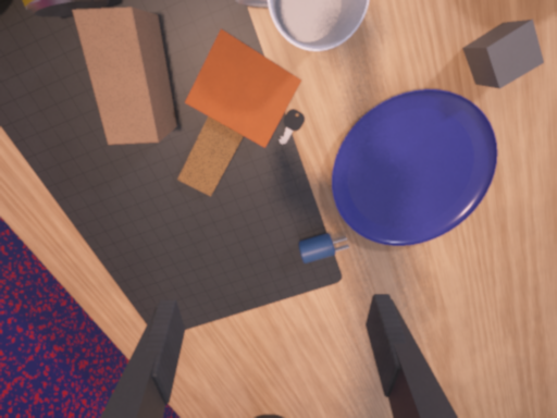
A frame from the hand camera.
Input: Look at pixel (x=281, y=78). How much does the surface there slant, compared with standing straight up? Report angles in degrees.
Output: 77
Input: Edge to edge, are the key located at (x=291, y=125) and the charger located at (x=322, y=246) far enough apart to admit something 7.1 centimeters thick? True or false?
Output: True.
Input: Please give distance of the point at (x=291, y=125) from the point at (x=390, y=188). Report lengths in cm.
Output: 14.3
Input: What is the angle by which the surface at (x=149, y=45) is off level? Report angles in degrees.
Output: 90
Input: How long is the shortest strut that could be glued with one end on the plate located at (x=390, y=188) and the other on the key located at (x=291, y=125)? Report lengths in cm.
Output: 4.7
